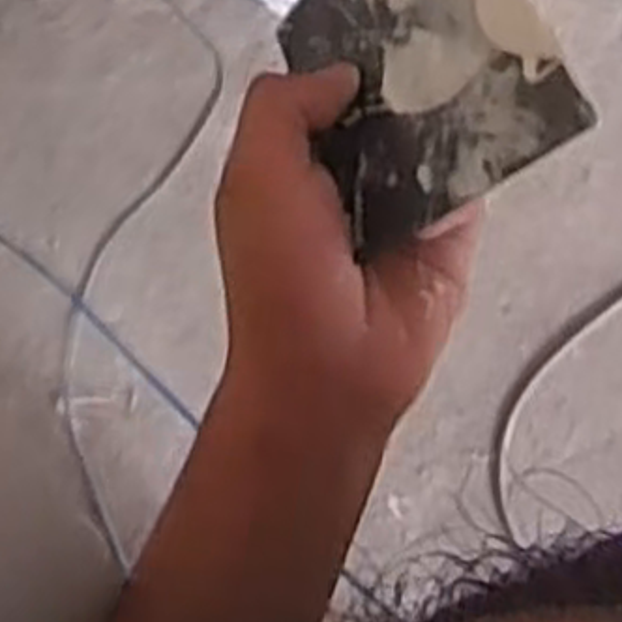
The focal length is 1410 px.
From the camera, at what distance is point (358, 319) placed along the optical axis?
0.456 meters

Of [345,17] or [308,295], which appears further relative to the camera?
[345,17]

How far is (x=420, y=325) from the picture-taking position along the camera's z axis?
47.1 centimetres

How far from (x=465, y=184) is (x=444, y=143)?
0.019 meters

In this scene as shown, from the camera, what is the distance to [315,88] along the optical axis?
0.472 metres

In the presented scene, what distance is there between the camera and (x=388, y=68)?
1.548ft

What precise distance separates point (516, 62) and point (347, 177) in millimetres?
75

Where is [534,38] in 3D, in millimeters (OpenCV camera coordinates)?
(68, -82, 422)

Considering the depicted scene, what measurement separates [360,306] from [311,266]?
0.077 feet

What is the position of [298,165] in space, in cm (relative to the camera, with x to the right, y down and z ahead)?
(-0.4, -4.7, 45.5)

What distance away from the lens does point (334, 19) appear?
1.637 ft

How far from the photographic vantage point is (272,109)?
0.467 metres

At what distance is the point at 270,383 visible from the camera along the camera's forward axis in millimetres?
459

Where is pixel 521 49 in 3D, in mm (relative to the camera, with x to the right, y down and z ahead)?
(64, -79, 424)

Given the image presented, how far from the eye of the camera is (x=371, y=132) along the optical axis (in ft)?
1.543

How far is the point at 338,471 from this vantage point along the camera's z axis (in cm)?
46.0

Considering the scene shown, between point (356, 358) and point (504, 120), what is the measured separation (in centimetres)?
9.0

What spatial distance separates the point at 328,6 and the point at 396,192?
9.0 cm

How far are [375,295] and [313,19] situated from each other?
11.0cm
